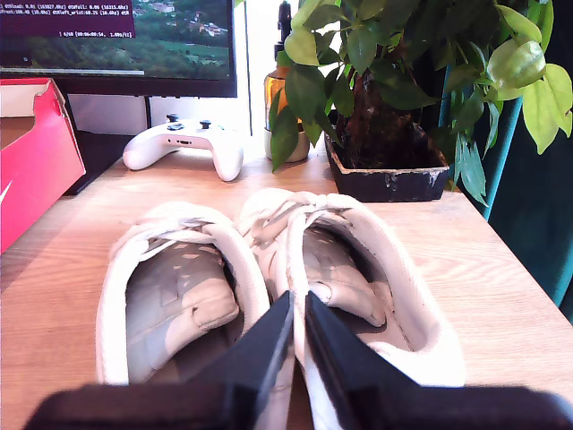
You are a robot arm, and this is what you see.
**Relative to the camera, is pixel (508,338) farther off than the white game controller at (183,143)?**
no

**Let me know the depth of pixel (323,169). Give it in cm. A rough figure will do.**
54 cm

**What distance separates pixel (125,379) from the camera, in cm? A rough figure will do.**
18 cm

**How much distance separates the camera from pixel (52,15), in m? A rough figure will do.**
0.41 m

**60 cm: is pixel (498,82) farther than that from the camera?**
no

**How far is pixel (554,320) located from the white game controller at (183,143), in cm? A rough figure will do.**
43 cm

